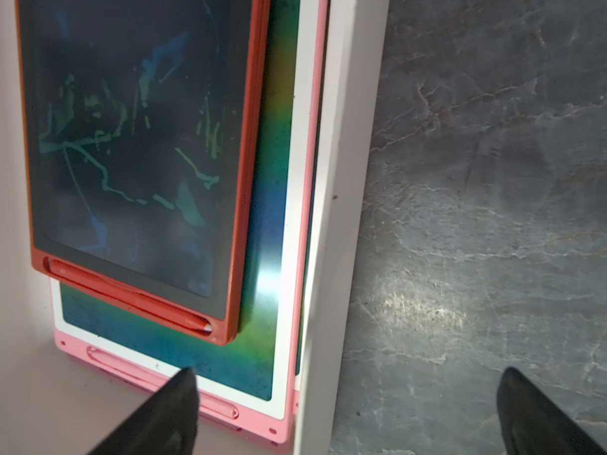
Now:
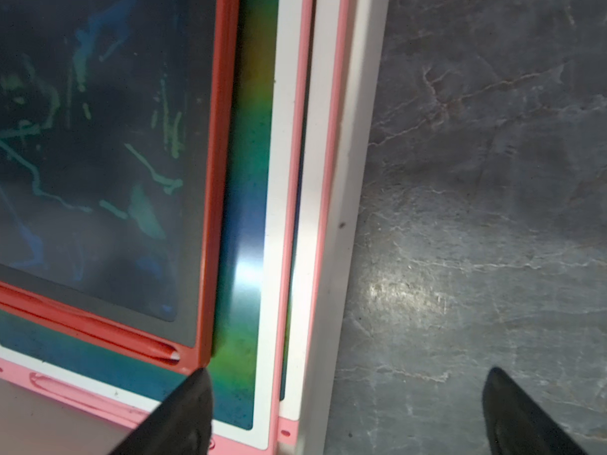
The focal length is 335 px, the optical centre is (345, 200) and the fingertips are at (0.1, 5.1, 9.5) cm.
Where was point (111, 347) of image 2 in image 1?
[156, 320]
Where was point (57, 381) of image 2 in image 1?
[109, 354]
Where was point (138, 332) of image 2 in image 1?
[179, 307]
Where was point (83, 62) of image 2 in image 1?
[147, 84]
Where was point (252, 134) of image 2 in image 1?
[275, 140]
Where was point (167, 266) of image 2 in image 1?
[204, 249]
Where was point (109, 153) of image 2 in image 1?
[163, 155]
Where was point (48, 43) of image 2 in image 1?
[121, 70]
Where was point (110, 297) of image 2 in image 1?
[158, 276]
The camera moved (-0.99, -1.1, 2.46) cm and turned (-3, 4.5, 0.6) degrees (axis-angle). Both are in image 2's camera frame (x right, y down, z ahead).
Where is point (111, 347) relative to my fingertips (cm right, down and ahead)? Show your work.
Same point in image 1: (156, 320)
Lens distortion: small
With the camera's turn undone = (156, 320) rotated by (3, -4.5, -0.6) degrees = (125, 308)
Parallax in y = 308 - 347 = -39 px
Pixels from centre = 308 - 200 = 108 px
Depth = (focal length * move down - pixels from centre * move ahead) / parallax = (335 * (-1.1) - 108 * 2.46) / (-39) = (-368.5 - 265.68) / (-39) = -634.18 / (-39) = 16.3 cm
Right of the camera ~ -11.4 cm
Down from the camera ~ 6.7 cm
Offset = (right, down, depth) - fingertips = (-11.4, 6.7, 16.3) - (0.1, 5.1, 9.5) = (-11.5, 1.6, 6.8) cm
Between the fingers? no
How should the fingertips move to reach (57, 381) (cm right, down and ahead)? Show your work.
Same point in image 1: (109, 354)
Lens distortion: small
With the camera's turn undone = (109, 354) rotated by (3, -4.5, -0.6) degrees = (75, 344)
Parallax in y = 344 - 381 = -37 px
Pixels from centre = 344 - 200 = 144 px
Depth = (focal length * move down - pixels from centre * move ahead) / parallax = (335 * (-1.1) - 144 * 2.46) / (-37) = (-368.5 - 354.24) / (-37) = -722.74 / (-37) = 19.5 cm
Right of the camera ~ -16.8 cm
Down from the camera ~ 9.9 cm
Offset = (right, down, depth) - fingertips = (-16.8, 9.9, 19.5) - (0.1, 5.1, 9.5) = (-16.9, 4.8, 10.0) cm
Between the fingers? no
